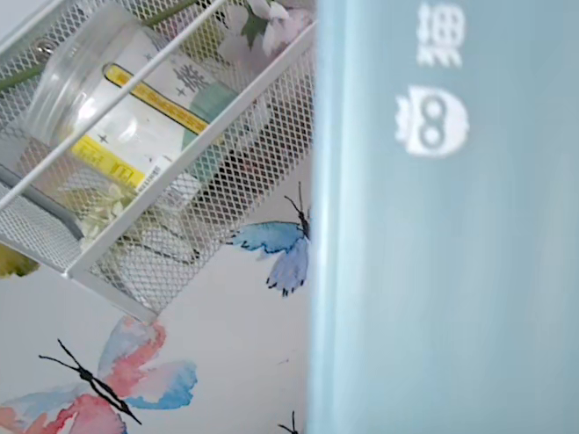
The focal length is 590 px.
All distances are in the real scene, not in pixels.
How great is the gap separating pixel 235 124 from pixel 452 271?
0.312 metres

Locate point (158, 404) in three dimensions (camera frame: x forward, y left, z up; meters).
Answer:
(0.620, 0.113, -0.166)

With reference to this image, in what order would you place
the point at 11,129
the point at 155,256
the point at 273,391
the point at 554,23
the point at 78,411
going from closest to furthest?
the point at 554,23 → the point at 155,256 → the point at 11,129 → the point at 78,411 → the point at 273,391

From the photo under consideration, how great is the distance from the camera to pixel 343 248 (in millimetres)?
78

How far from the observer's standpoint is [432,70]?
71 mm

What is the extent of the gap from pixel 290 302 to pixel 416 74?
57.4 centimetres

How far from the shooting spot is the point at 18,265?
0.552 metres

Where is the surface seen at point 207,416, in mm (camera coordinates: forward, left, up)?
(638, 74, -186)

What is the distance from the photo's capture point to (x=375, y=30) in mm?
73

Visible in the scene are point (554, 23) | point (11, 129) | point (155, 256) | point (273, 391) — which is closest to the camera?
point (554, 23)

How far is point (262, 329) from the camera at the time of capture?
0.635 meters

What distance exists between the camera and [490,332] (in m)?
0.073

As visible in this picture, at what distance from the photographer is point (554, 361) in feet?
0.236

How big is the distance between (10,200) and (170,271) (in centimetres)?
8.9

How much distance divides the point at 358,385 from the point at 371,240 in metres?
0.018

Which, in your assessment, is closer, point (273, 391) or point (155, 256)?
point (155, 256)

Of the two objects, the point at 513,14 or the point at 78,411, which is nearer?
the point at 513,14

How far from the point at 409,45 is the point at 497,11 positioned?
0.036ft

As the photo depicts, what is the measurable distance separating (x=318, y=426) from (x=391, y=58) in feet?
0.150

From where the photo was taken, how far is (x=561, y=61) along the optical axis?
0.068 m

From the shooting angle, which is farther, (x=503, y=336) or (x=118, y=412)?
(x=118, y=412)

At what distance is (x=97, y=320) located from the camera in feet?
1.912

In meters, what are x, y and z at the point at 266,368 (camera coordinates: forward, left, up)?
(0.648, 0.019, -0.147)
